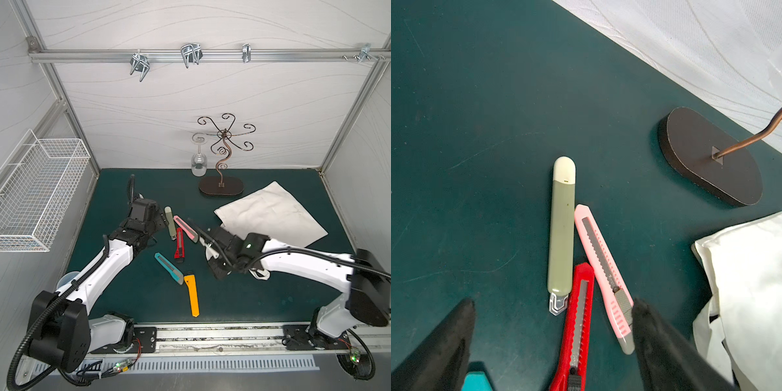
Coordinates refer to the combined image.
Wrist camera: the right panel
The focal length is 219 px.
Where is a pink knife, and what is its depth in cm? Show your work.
Location: (603, 271)
Edge pixels: (597, 281), (620, 273)
Span in the image = sqrt((620 - 597)**2 + (281 - 273)**2) = 24 px
Physical span ~ 2.9 cm
Distance from the camera = focal length * physical span / span in the image = 219 * 2.9 / 24 = 26.5 cm
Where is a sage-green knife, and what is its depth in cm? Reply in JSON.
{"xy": [561, 233], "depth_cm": 24.3}
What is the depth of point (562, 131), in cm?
29.6
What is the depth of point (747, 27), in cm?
34.1
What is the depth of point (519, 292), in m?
0.22
